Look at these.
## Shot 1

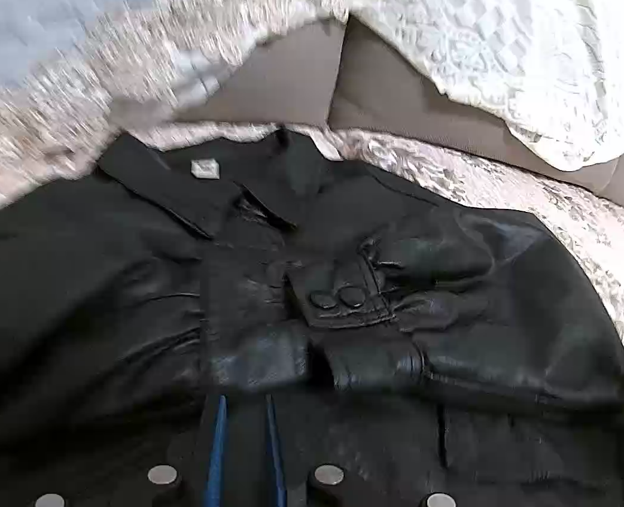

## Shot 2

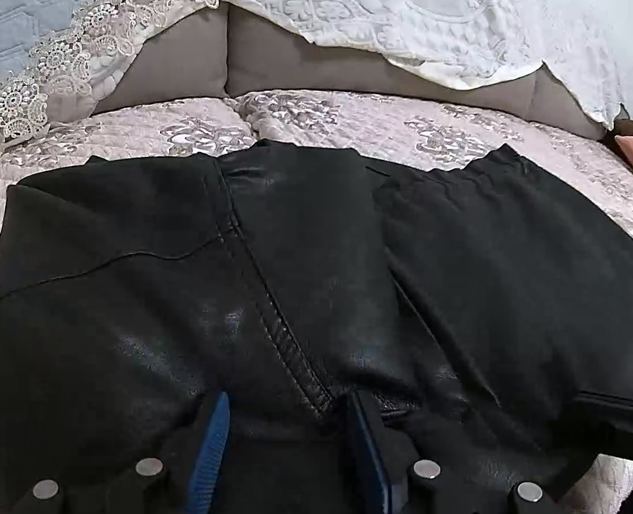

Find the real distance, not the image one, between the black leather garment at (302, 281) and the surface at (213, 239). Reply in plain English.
About 3.9 centimeters.
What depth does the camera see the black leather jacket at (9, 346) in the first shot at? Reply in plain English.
Somewhere near 11.7 centimeters.
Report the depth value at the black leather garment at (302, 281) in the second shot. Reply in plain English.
I'd estimate 13.2 centimeters.
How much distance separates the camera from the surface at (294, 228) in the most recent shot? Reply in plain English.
About 14.7 centimeters from the camera.
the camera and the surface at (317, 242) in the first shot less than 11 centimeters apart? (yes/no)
no
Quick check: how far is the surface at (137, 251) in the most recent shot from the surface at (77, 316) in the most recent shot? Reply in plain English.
Somewhere around 3.6 centimeters.
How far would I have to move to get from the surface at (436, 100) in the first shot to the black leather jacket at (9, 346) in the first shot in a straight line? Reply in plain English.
approx 48.2 centimeters
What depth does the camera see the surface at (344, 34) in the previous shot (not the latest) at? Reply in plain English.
Close to 37.6 centimeters.
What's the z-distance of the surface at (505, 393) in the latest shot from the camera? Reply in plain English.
12.6 centimeters or so.
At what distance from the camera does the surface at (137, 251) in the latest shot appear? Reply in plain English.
12.9 centimeters or so.
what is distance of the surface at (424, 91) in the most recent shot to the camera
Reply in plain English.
Looks like 57.0 centimeters.
